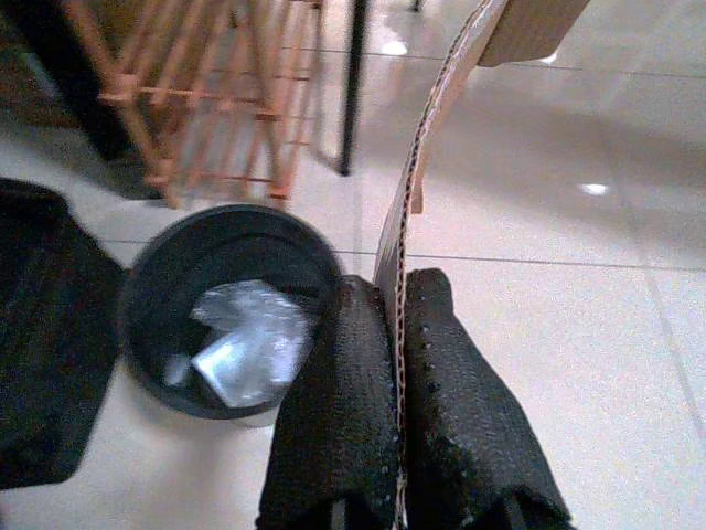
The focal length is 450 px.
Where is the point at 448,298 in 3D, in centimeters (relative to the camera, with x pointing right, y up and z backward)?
(1.8, -0.7, -8.2)

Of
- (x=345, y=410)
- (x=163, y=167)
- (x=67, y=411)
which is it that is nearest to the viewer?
(x=345, y=410)

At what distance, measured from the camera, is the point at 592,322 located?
0.754 meters

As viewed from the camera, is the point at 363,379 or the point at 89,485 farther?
the point at 89,485

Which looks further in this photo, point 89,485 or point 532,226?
point 532,226

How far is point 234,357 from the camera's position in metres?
0.624

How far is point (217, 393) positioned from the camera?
627 millimetres

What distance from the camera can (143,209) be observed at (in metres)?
0.799

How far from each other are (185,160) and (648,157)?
94.7 centimetres

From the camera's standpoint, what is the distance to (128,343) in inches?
17.77

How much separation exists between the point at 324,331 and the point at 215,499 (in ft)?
2.110

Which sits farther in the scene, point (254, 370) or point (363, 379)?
point (254, 370)

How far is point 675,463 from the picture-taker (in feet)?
2.138

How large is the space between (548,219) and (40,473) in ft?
2.932

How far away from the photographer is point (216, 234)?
1.789ft

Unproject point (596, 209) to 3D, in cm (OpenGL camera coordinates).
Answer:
(48.0, 9.7, -86.6)

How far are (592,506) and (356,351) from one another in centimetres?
73.0

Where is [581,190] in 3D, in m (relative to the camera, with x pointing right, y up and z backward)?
(0.461, 0.137, -0.884)

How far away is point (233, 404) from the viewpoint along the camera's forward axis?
612mm

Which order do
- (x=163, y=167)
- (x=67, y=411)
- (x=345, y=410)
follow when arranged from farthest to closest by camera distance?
(x=163, y=167) → (x=67, y=411) → (x=345, y=410)

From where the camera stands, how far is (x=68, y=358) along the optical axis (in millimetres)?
551

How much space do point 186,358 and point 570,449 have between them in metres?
0.573

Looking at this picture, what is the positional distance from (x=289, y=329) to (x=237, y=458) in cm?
19.6
